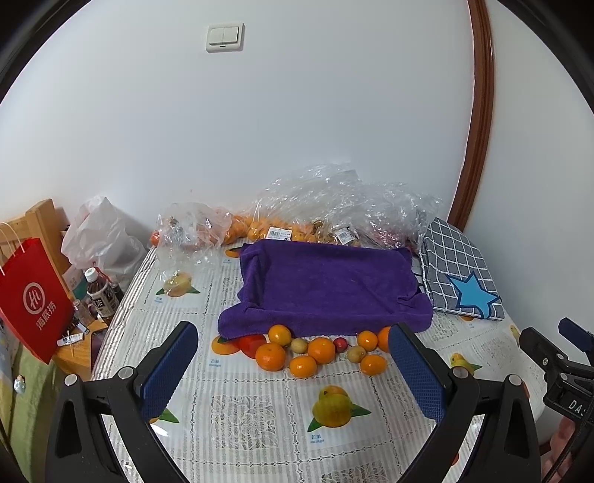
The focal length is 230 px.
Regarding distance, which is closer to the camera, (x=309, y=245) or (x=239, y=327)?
(x=239, y=327)

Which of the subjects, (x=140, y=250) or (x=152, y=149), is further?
(x=140, y=250)

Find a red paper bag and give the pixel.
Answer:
(33, 301)

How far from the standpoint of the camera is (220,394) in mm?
235

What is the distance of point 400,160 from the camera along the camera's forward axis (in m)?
0.607

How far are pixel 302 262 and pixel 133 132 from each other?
57.3cm

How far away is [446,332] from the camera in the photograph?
13.71 inches

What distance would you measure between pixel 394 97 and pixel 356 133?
167 millimetres

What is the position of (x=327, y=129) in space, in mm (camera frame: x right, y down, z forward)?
(79, -291, 545)

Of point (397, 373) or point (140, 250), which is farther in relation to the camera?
point (140, 250)

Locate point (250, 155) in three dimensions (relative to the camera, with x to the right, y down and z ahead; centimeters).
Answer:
(-11.9, -22.1, 55.2)

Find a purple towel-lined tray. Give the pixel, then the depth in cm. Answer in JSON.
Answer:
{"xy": [327, 283], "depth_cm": 44.4}

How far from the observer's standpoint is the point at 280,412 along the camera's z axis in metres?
0.225

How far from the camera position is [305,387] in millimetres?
260

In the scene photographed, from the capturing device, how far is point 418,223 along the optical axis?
1.666 feet

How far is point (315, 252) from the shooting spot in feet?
1.653

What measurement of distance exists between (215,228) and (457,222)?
80.3 centimetres

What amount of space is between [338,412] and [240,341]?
0.577 ft

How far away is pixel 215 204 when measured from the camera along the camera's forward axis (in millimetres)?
599
